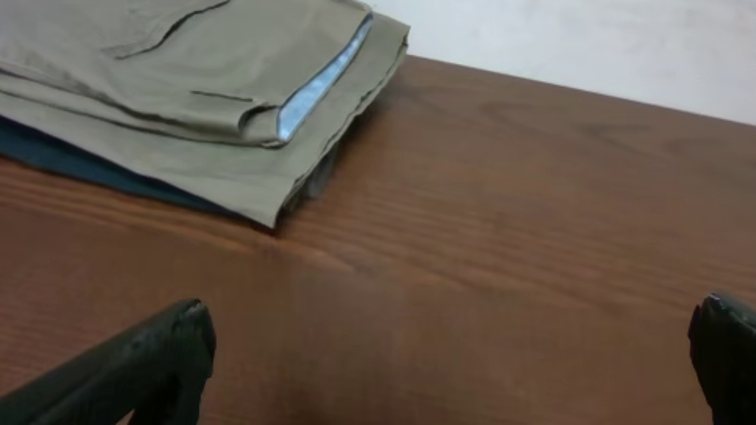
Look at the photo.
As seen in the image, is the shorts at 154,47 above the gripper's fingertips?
Yes.

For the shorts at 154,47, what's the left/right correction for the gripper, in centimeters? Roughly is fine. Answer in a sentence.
The left/right displacement of the shorts at 154,47 relative to the tool tip is 21cm to the left.

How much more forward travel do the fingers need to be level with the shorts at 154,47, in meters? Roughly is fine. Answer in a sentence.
Counting only the direction the gripper points, the shorts at 154,47 is ahead of the jaw tips by 0.28m.

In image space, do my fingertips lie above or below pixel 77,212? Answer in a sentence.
The fingertips appear below pixel 77,212 in the image.

